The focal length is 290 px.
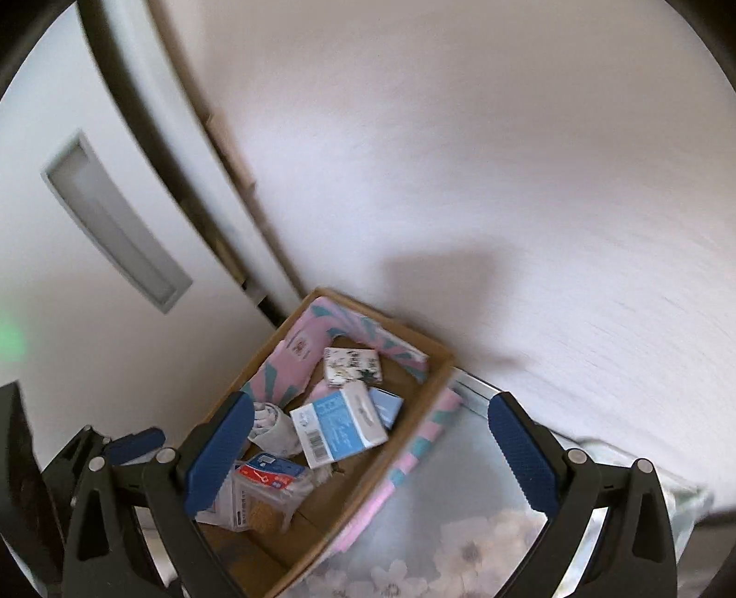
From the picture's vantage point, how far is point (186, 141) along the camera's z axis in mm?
181

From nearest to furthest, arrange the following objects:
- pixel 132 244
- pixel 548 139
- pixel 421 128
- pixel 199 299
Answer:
pixel 548 139 → pixel 421 128 → pixel 132 244 → pixel 199 299

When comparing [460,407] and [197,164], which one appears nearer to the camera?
[197,164]

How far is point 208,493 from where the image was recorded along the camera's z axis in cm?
6.1

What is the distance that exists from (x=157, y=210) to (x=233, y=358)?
0.224 metres

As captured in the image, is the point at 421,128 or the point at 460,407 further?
the point at 460,407

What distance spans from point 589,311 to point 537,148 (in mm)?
106

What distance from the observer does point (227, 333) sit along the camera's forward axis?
332mm

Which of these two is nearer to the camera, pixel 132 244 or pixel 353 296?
pixel 132 244

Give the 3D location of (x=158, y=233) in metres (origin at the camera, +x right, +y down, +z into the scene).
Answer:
(-0.199, -0.064, 0.214)

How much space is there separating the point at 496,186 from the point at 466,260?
6.3cm

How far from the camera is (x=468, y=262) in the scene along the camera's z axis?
183 mm

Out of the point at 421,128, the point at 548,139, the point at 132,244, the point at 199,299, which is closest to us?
the point at 548,139

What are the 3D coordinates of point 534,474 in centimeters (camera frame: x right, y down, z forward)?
(5.0, 5.2, 6.3)

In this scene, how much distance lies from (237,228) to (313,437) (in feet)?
0.724

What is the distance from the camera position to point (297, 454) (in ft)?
0.911

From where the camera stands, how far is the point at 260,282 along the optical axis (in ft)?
1.105

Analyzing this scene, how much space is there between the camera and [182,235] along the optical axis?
23.5 centimetres

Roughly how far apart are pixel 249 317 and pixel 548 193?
0.345m

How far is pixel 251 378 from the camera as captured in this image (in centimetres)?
26.7

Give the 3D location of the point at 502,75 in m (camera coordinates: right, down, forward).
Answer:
(0.054, -0.092, 0.081)

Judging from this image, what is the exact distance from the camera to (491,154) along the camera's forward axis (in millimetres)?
116

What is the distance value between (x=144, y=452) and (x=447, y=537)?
304mm
